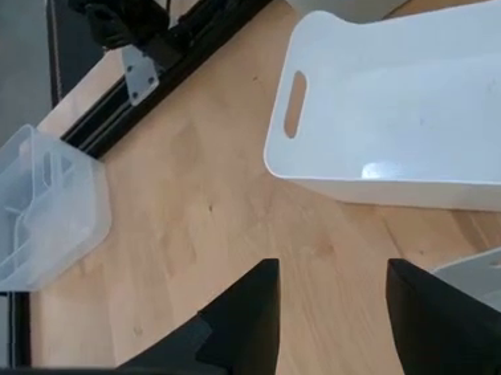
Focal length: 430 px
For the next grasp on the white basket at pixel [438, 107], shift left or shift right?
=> Right
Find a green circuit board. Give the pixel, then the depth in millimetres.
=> Green circuit board not found
